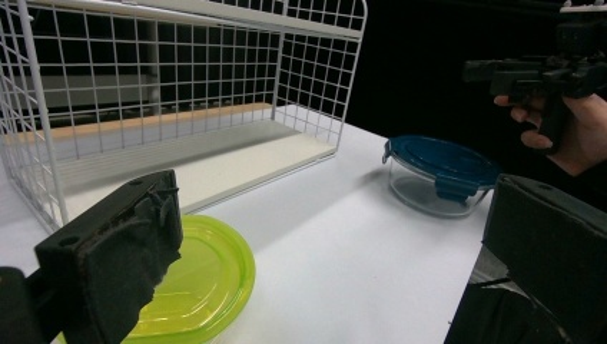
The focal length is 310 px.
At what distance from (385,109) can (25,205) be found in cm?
124.6

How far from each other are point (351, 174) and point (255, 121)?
21.9cm

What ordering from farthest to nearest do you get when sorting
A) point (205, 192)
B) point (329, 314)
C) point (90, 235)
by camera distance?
point (205, 192), point (329, 314), point (90, 235)

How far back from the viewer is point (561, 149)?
37.8 centimetres

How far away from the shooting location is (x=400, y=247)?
0.34 m

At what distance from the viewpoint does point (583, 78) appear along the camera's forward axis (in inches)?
11.83

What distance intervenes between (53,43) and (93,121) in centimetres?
11.8

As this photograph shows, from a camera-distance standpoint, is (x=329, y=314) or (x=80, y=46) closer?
(x=329, y=314)

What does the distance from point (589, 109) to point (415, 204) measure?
20.9 cm

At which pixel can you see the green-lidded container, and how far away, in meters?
[193,280], 0.178 meters

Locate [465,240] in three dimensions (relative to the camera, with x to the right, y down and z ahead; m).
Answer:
(0.194, 0.081, 0.370)

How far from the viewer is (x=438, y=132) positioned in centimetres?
121.3

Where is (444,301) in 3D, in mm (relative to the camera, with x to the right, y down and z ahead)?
(125, 115, 275)

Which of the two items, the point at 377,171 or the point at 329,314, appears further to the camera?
the point at 377,171

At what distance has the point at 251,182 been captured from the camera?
15.13 inches

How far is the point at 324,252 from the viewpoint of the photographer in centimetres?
30.8

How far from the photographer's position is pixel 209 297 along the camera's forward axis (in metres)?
0.17

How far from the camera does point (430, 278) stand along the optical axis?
0.978 ft
